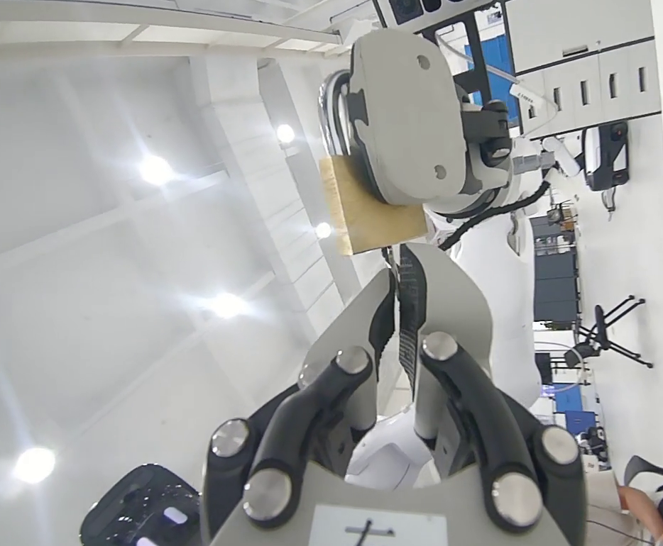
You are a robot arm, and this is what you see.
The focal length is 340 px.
What's the depth of the spot at pixel <294, 344> in this frame?
A) 7.61 m
B) 4.89 m
-> B
If I'm looking through this camera, how far away is the brass lock at pixel <357, 212>?
A) 0.09 m
B) 0.19 m
C) 0.13 m
-> C
closer to camera: the spot at pixel <117, 434> or the spot at pixel <228, 333>?
A) the spot at pixel <117, 434>
B) the spot at pixel <228, 333>
-> A
What's the z-distance of the spot at pixel <106, 405> from the camera?
A) 2.89 m
B) 4.22 m
-> A
